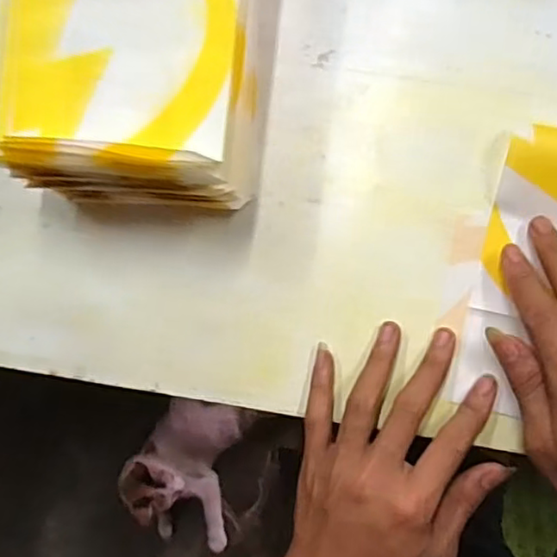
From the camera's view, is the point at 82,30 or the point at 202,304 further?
the point at 202,304

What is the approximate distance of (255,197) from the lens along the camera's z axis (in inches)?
14.81

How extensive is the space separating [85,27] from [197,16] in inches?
2.31

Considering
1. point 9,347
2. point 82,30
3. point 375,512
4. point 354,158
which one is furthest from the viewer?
point 9,347

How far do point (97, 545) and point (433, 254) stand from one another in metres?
1.062

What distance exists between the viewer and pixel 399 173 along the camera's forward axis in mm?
361

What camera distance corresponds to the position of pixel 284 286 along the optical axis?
370 millimetres

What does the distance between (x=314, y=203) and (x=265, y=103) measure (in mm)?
67

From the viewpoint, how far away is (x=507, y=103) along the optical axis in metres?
0.351

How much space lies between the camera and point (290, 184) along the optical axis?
374 millimetres

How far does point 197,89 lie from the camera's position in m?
0.316

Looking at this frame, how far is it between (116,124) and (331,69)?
5.18 inches

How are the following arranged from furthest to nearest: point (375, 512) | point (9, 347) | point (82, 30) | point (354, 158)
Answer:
point (9, 347) > point (354, 158) > point (82, 30) > point (375, 512)

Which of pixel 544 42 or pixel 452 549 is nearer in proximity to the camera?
pixel 452 549

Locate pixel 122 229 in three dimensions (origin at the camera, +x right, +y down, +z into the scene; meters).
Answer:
(-0.094, -0.028, 0.395)

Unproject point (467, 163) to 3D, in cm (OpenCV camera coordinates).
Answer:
(11.1, -6.5, 35.3)

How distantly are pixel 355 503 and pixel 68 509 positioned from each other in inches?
42.26

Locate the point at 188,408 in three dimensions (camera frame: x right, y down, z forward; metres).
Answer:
(-0.142, 0.216, 1.004)

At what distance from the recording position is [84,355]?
0.394m

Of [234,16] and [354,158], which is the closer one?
[234,16]

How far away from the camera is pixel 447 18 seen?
0.364m

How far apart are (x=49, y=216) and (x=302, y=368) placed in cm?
18.6

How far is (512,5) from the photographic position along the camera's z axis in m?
0.358
